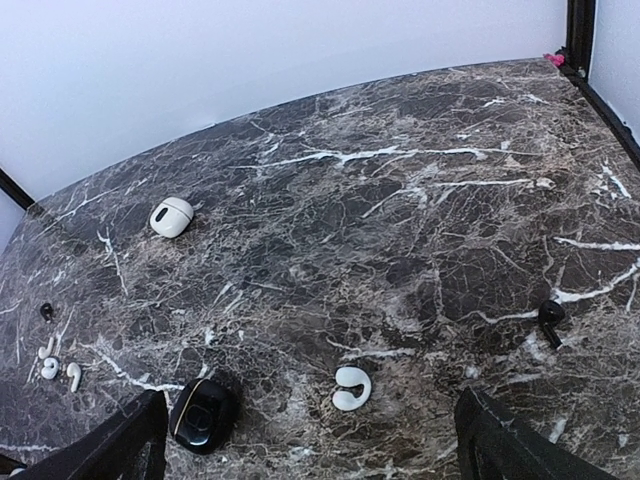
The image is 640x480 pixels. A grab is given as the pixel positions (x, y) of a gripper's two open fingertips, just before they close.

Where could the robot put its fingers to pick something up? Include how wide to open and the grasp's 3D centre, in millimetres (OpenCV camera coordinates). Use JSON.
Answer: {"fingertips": [[326, 420], [378, 361]], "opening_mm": 49, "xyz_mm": [26, 94, 199]}

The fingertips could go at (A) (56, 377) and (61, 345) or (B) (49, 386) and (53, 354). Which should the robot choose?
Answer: B

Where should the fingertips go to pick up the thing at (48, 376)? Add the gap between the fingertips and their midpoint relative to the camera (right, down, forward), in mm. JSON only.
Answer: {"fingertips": [[49, 392], [55, 348]], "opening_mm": 56, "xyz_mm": [-299, 149, 300]}

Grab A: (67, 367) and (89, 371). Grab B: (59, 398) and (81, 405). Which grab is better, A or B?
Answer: A

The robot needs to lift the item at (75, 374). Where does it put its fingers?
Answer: [[66, 373], [87, 374]]

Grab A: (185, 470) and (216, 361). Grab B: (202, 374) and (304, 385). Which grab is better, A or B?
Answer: A

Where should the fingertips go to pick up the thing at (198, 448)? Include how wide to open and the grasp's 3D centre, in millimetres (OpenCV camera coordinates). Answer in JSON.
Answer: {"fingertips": [[166, 412], [259, 429]], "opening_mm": 83, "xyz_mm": [-72, 127, 213]}

